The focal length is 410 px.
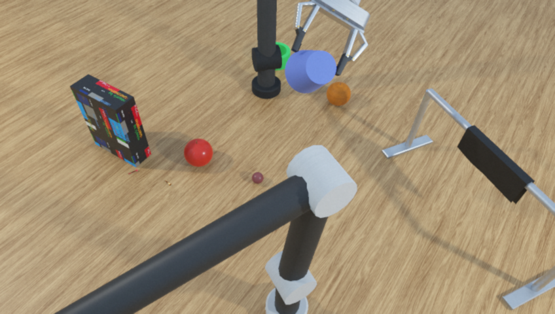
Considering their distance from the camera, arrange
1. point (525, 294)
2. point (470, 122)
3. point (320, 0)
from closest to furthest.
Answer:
point (320, 0)
point (525, 294)
point (470, 122)

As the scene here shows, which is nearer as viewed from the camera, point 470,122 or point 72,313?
point 72,313

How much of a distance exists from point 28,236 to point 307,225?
0.745 meters

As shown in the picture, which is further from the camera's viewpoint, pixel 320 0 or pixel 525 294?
pixel 525 294

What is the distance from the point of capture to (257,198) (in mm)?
538

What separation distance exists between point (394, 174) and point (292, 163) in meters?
0.654

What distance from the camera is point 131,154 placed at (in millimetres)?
1074

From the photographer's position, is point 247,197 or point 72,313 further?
point 247,197

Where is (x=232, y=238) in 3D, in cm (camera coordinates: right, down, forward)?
(-5.7, 10.3, 51.8)

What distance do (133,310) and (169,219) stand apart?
50.5 centimetres

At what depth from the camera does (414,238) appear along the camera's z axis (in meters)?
0.997

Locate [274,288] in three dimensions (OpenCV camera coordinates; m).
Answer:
(-0.006, 0.280, 0.871)

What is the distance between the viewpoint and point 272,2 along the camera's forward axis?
109.5cm

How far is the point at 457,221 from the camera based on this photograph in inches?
40.66

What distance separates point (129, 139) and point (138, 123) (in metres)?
0.046

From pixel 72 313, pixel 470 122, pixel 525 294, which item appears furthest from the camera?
pixel 470 122

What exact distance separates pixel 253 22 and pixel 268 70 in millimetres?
454

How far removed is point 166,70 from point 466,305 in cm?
112.8

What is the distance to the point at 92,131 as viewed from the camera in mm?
1114

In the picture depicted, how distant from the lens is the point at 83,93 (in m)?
0.990

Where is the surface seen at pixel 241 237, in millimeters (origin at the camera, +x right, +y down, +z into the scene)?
(-46, 103, 521)

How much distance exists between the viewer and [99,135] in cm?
110.4

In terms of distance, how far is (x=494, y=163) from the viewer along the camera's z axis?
0.893m
